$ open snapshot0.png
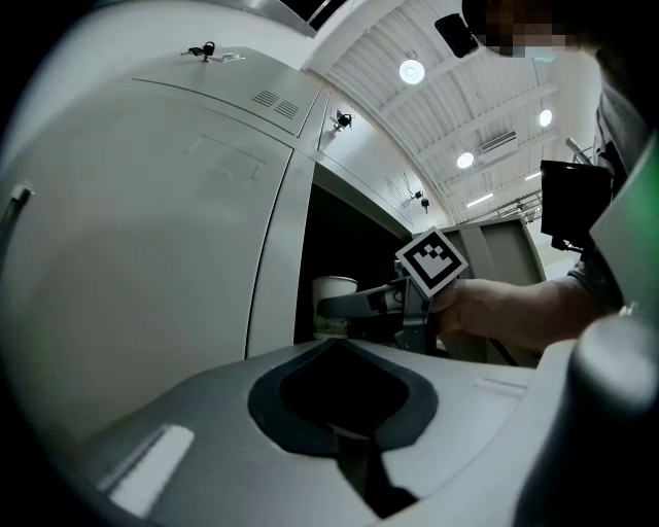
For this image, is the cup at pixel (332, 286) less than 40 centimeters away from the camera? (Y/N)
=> Y.
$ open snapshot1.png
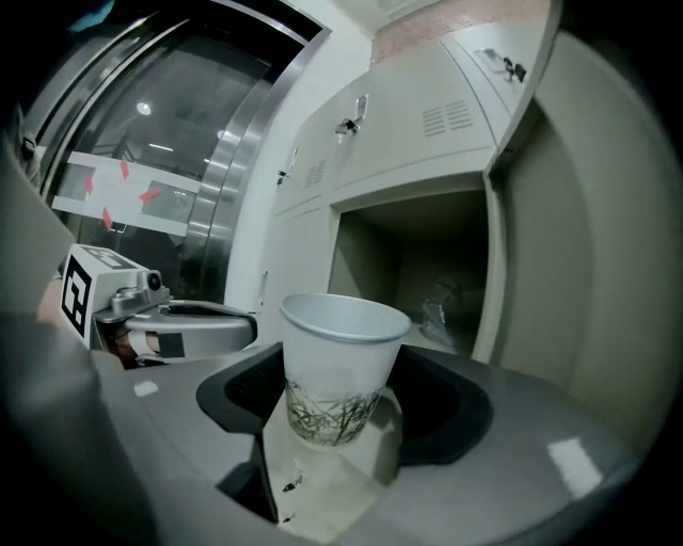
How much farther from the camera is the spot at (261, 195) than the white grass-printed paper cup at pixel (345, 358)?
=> Behind the white grass-printed paper cup at pixel (345, 358), at a greater camera distance, sits the spot at (261, 195), by 45.8 centimeters.
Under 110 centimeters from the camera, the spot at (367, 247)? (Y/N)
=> Y.
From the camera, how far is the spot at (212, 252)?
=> The camera is separated from the spot at (212, 252) by 41.3 centimeters.
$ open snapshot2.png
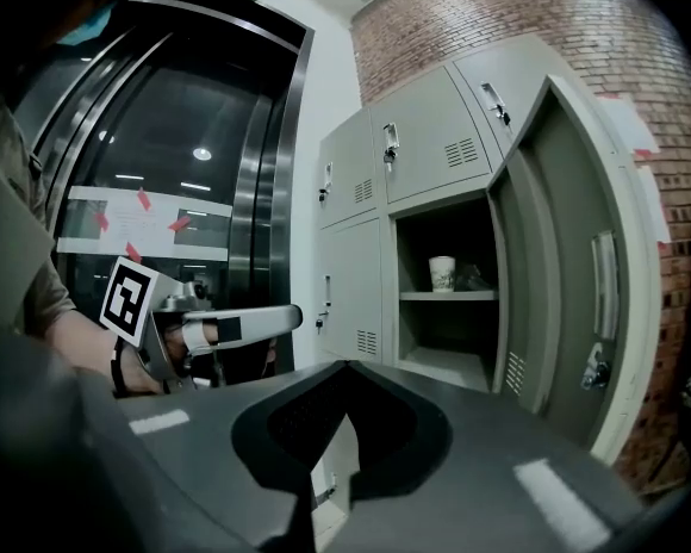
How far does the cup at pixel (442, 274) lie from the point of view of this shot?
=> The estimated depth of the cup at pixel (442, 274) from the camera is 41.4 centimeters.
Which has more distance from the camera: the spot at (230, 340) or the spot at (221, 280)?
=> From the camera's viewpoint, the farther of the spot at (221, 280) and the spot at (230, 340) is the spot at (221, 280).
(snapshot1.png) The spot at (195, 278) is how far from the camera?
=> From the lens, the spot at (195, 278) is about 38.4 centimeters away.
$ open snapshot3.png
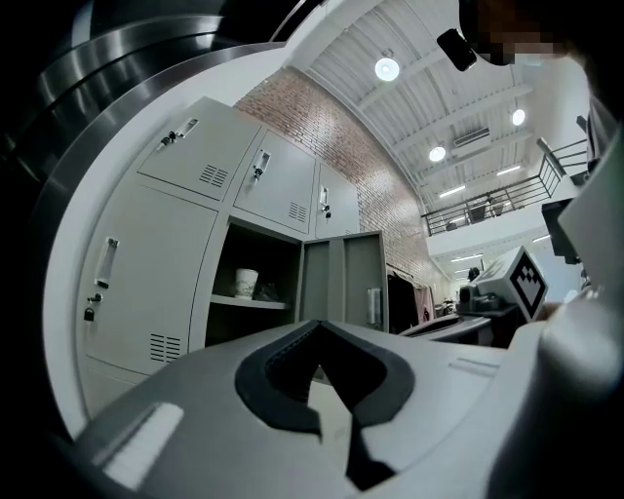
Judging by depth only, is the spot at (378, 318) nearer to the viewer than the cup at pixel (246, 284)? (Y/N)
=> Y.
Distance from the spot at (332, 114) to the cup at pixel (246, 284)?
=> The Euclidean distance from the cup at pixel (246, 284) to the spot at (332, 114) measures 291.4 centimeters.
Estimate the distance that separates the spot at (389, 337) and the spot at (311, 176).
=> The distance from the spot at (389, 337) to the spot at (311, 176) is 64.6 centimeters.
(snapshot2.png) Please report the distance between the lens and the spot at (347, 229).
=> From the lens, the spot at (347, 229) is about 56.7 centimeters away.
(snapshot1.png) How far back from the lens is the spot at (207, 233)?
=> The z-distance from the camera to the spot at (207, 233) is 40.0 centimeters.
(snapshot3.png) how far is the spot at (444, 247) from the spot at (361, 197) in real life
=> The Euclidean distance from the spot at (361, 197) to the spot at (444, 247) measures 351.2 centimeters.
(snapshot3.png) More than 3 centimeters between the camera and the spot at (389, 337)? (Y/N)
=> Y.
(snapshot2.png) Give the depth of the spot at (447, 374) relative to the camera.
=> The spot at (447, 374) appears at a camera distance of 38.9 centimeters.
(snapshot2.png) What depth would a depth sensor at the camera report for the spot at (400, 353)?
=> The camera is separated from the spot at (400, 353) by 51.5 centimeters.
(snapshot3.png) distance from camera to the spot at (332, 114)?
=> Looking through the camera, the spot at (332, 114) is about 199.2 centimeters away.
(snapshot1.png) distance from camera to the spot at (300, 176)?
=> The estimated depth of the spot at (300, 176) from the camera is 41.1 centimeters.
